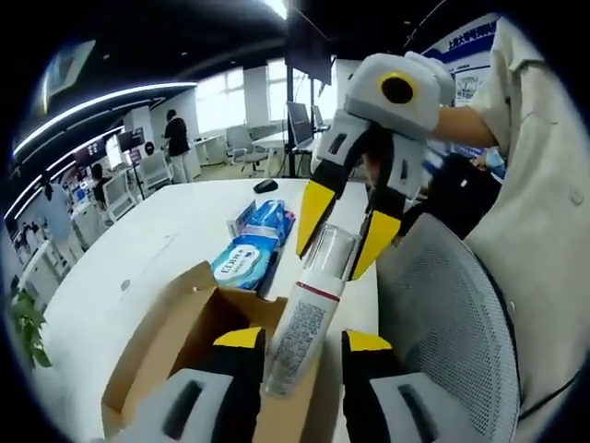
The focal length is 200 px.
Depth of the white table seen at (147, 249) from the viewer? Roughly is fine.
0.46 metres

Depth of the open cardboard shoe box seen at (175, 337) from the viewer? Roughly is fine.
0.20 metres

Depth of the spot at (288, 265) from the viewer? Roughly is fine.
0.41 metres

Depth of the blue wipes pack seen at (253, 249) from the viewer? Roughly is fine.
0.39 metres

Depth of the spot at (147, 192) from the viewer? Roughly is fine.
2.30 metres

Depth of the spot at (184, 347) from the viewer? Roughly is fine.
0.17 metres

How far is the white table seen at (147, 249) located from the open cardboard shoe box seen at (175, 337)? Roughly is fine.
0.43 metres

